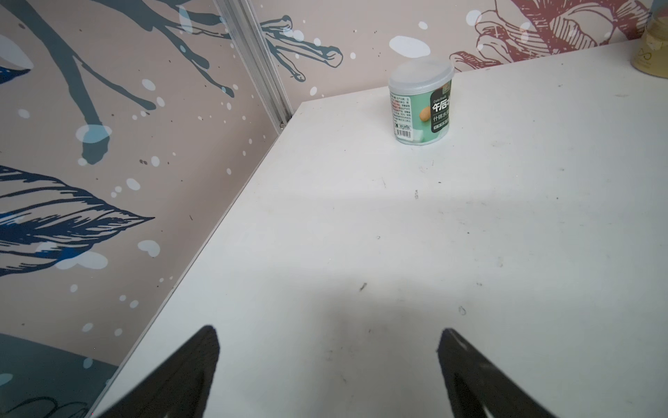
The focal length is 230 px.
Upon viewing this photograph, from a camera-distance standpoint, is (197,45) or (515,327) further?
(197,45)

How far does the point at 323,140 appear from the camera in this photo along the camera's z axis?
1.203ft

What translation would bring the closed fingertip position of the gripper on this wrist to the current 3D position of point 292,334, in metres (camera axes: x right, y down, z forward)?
(-0.030, 0.046, 0.089)

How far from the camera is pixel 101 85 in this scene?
0.256m

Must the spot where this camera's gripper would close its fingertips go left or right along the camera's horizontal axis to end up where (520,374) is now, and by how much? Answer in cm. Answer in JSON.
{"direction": "right", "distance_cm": 10.6}

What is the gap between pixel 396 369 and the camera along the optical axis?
0.150m

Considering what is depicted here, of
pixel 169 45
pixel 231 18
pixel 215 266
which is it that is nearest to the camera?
pixel 215 266

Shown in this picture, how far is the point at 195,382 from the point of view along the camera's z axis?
0.264 ft

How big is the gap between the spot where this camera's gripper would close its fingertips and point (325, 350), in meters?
0.089

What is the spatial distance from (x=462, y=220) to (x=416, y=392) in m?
0.129

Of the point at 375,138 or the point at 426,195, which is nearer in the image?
the point at 426,195

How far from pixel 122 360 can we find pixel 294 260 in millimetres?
243

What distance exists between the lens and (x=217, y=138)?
390mm

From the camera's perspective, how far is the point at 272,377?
0.168 m

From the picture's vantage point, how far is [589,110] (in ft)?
0.786

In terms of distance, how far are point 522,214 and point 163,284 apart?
412mm

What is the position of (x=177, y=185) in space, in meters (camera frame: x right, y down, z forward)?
(-0.215, -0.026, 0.331)

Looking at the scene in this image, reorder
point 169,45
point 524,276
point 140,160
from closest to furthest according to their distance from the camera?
point 524,276, point 140,160, point 169,45

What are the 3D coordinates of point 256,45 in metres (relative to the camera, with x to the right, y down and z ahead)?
(-0.135, -0.272, 0.427)

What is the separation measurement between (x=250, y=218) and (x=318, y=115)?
0.229m

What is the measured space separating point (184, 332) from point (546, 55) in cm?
55.0

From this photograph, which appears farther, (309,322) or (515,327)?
(309,322)

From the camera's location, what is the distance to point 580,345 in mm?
131

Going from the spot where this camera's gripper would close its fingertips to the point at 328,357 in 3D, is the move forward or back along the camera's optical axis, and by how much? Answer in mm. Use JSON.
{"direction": "forward", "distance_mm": 71}

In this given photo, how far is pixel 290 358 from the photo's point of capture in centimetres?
17.3

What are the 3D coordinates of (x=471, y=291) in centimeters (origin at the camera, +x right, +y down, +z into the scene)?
(10.0, 5.7, 16.5)

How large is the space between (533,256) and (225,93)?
45.6 cm
